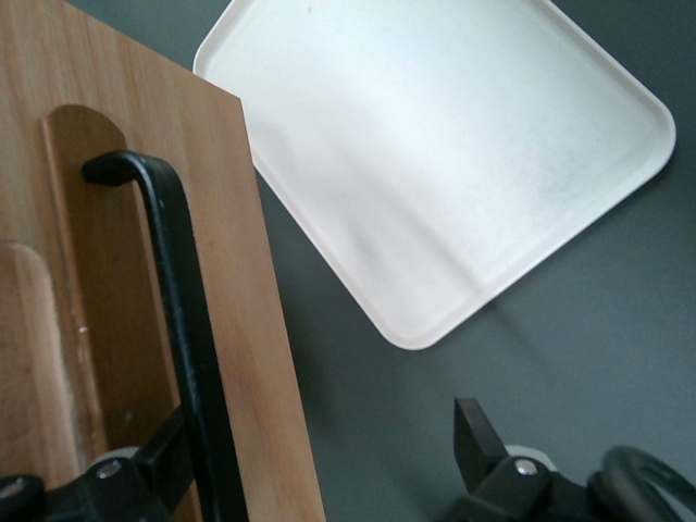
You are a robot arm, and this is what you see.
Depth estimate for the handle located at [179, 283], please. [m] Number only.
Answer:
0.124
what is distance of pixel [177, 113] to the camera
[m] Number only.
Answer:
0.193
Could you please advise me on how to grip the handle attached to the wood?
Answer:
Please close the gripper's fingers around the long straight part of the bar, then move it gently.
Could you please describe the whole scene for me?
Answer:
A light wooden panel with a black bar handle is on the left, and a plain white tray lies on a dark grey surface at the upper right. Two black gripper fingers reach in from the bottom edge, with the left one at the handle.
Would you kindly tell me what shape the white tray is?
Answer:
Rectangular with rounded corners.
